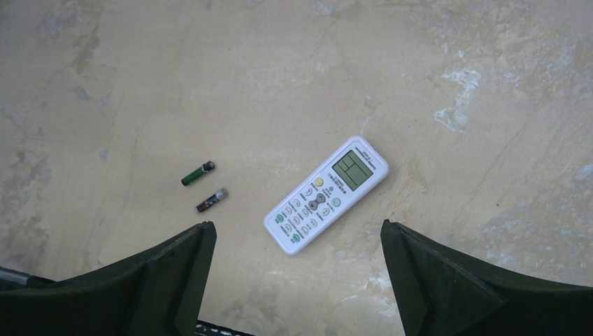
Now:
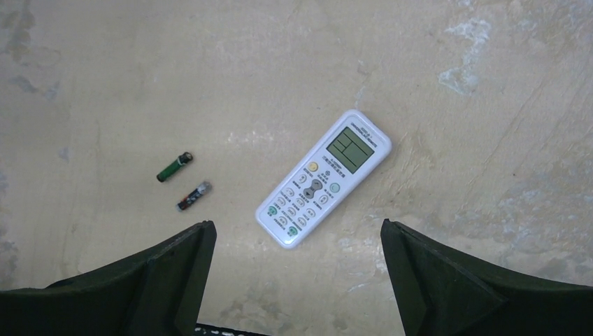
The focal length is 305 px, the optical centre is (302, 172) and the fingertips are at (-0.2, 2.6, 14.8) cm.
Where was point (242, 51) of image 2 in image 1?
[268, 80]
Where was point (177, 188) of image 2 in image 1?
[197, 192]
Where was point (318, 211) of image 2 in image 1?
[320, 222]
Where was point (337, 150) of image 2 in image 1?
[341, 169]
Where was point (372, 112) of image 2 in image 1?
[375, 140]
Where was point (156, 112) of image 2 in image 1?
[189, 125]
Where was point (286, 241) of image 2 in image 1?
[289, 247]
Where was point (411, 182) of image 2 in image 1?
[405, 204]
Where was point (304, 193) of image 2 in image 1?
[309, 204]
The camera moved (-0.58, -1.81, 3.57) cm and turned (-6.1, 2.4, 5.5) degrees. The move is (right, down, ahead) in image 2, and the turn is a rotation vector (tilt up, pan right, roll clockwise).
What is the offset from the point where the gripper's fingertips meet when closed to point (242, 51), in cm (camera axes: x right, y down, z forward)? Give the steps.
Match in image 1: (268, 80)
Lens distortion: small
Without the rotation = (268, 80) rotated by (6.1, -2.4, -5.5) degrees = (243, 47)
Disparity in y = 47 - 51 = -4 px, too small to triangulate
Depth by eye: about 28.3 cm
Right of the camera = (x - centre x) * depth / focal length = (242 - 302) * 28.3 / 305 = -5.6 cm
Down from the camera = (y - centre y) * depth / focal length = (51 - 172) * 28.3 / 305 = -11.2 cm
Offset = (right, down, depth) - fingertips = (-5.6, -11.2, 28.3) - (-0.2, 2.6, 14.8) = (-5.4, -13.8, 13.5) cm
Would the fingertips close on that exact spot? no
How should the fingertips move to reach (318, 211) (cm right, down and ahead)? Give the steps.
Match in image 1: (320, 222)
Lens distortion: small
Without the rotation = (320, 222) rotated by (6.1, -2.4, -5.5) degrees = (310, 188)
Disparity in y = 188 - 211 = -23 px
Pixels from centre = 188 - 172 = 16 px
Depth = (focal length * move down - pixels from centre * move ahead) / disparity = (305 * (-1.81) - 16 * 3.57) / (-23) = (-552.05 - 57.12) / (-23) = -609.17 / (-23) = 26.5 cm
Right of the camera = (x - centre x) * depth / focal length = (318 - 302) * 26.5 / 305 = 1.4 cm
Down from the camera = (y - centre y) * depth / focal length = (211 - 172) * 26.5 / 305 = 3.4 cm
Offset = (right, down, depth) - fingertips = (1.4, 3.4, 26.5) - (-0.2, 2.6, 14.8) = (1.6, 0.8, 11.7) cm
Would the fingertips close on that exact spot? no
